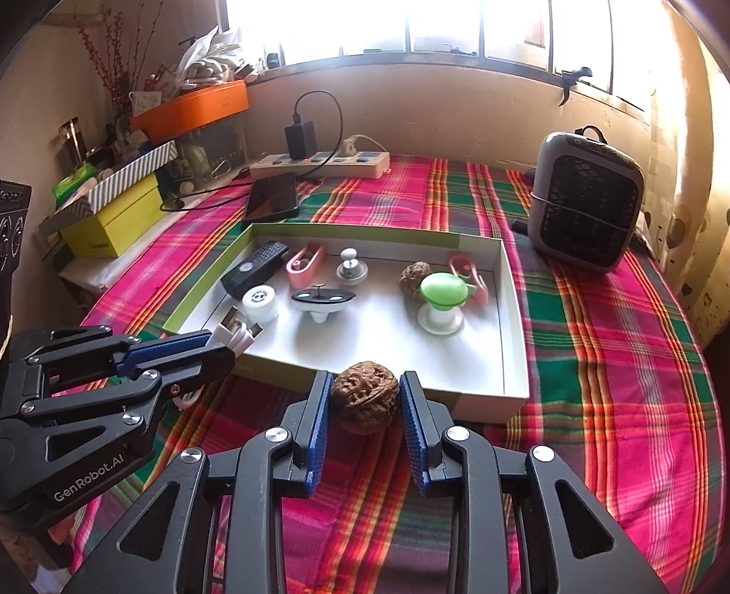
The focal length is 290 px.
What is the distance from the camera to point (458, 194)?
37.5cm

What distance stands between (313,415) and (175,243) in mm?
378

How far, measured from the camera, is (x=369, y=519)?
116 millimetres

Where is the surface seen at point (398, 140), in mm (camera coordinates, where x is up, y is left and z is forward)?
(323, -69, 526)

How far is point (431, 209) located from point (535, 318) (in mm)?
192

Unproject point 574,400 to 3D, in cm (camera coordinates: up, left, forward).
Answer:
(-6.9, -14.4, 14.8)

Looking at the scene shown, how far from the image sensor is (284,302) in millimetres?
235

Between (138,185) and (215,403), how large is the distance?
0.439 metres

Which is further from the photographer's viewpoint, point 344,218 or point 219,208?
point 219,208

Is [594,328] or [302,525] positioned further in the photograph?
[594,328]

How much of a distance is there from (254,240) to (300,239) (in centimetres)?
5.3

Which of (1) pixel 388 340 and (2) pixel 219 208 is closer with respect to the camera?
(1) pixel 388 340

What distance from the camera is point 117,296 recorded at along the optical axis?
0.272m

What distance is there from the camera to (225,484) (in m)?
0.060

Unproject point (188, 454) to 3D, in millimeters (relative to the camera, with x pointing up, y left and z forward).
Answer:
(-44, 51, 61)

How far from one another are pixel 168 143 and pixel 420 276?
1.707ft

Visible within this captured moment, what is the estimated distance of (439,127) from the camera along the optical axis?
0.485 m

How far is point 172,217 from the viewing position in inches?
16.54

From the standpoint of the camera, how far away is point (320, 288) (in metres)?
0.224

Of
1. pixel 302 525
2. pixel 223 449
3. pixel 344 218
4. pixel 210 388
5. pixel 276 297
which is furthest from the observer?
pixel 344 218

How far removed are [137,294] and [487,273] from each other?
388mm

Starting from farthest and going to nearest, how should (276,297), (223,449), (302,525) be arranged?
(276,297)
(223,449)
(302,525)

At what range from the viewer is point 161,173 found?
0.487 metres
